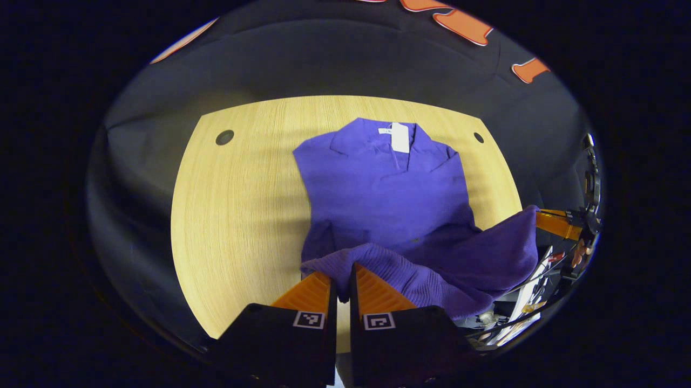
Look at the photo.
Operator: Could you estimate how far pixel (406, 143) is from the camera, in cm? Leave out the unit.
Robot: 42.4
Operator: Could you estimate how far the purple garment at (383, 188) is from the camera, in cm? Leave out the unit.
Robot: 36.3
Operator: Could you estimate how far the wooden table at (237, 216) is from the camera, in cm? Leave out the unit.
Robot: 32.5
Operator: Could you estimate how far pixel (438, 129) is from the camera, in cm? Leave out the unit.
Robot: 47.4
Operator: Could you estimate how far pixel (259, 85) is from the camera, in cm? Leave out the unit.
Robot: 34.1
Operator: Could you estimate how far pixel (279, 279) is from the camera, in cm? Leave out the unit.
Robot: 29.1
